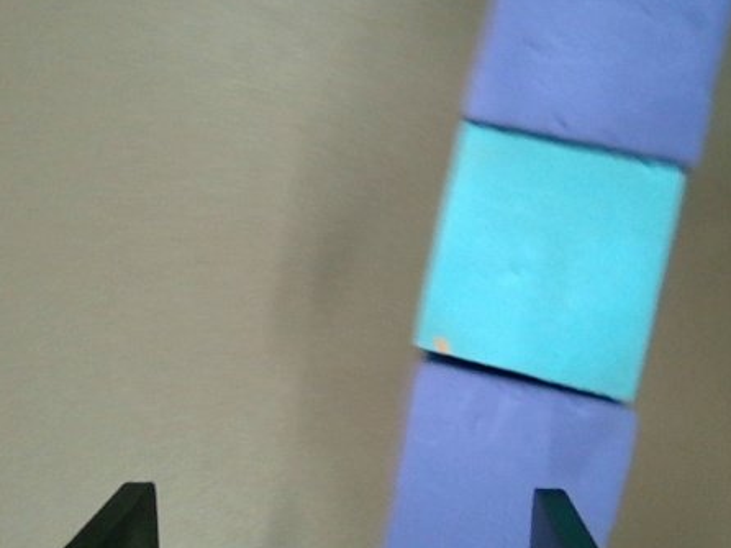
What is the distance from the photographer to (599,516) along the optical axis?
15.9 centimetres

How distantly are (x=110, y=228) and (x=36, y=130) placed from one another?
44 millimetres

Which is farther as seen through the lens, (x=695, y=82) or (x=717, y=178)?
(x=717, y=178)

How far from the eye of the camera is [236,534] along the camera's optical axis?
227mm

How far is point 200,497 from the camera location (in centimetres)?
22.7

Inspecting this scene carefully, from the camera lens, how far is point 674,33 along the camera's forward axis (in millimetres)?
162

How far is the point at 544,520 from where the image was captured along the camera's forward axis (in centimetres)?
13.5

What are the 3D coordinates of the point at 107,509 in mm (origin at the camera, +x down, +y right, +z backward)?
(50, -54, -135)

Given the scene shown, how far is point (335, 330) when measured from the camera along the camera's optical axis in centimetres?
22.5

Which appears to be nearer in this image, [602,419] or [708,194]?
[602,419]

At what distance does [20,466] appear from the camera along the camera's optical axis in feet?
0.753

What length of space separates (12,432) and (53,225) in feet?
0.248

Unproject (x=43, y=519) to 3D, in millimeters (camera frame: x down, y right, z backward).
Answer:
(88, -116, -229)

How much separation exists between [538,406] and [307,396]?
91 mm

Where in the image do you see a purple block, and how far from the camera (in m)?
(510, 501), 0.163 m

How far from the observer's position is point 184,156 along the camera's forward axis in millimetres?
227

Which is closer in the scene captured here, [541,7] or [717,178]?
[541,7]

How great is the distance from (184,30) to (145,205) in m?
0.064
